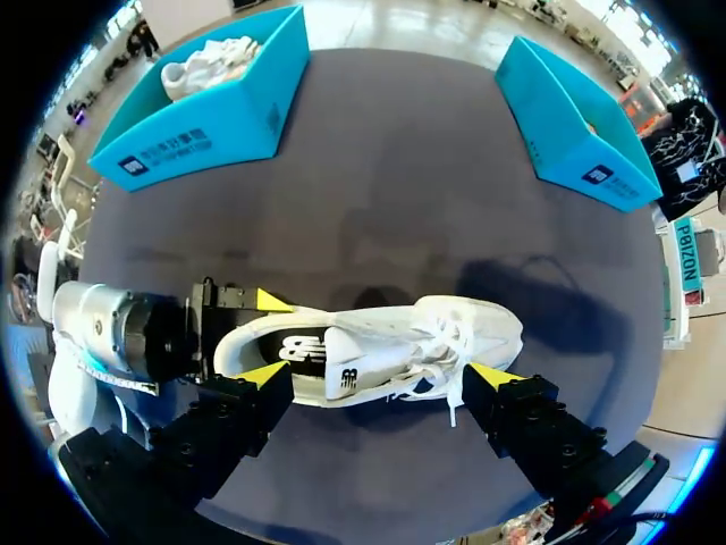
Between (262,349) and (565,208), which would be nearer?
(262,349)

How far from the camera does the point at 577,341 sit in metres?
0.277

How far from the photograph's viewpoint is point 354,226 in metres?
0.272

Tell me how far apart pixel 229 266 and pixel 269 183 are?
11.8 cm

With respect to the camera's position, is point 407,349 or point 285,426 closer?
point 407,349

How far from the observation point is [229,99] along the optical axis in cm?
15.7

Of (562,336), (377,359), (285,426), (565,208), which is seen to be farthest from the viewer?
(565,208)

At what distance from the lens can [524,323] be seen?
0.272 metres

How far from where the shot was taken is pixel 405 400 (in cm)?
24.8

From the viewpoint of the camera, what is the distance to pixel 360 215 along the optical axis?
0.899 feet

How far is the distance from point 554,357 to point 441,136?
368mm

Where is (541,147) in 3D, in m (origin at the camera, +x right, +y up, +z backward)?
(0.265, 0.215, -0.278)

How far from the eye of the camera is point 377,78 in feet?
1.031

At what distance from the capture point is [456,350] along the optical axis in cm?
17.7

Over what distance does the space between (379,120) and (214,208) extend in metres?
0.267

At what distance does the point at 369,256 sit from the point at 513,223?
20.7cm

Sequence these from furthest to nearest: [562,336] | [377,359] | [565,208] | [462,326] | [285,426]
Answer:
[565,208] > [562,336] > [285,426] > [462,326] > [377,359]

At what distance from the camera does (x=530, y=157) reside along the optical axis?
313 millimetres

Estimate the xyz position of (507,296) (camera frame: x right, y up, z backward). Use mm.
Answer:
(165, -23, -275)

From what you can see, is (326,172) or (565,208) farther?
(565,208)

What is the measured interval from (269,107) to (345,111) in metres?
0.123

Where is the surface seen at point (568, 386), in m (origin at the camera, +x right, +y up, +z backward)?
(0.307, -0.174, -0.265)

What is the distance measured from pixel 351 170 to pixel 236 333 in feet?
0.763
